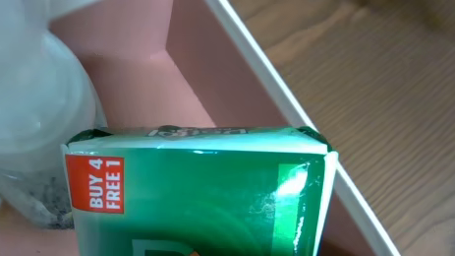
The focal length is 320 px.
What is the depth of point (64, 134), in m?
0.093
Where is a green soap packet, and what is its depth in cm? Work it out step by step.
Position in the image: (199, 201)
Endpoints: (78, 238), (319, 238)
Apparent size = 319 - 78 = 241 px
Physical size ~ 4.9 cm
Depth = focal length * physical size / apparent size = 320 * 4.9 / 241 = 6.5 cm
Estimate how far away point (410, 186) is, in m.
0.243
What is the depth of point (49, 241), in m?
0.199
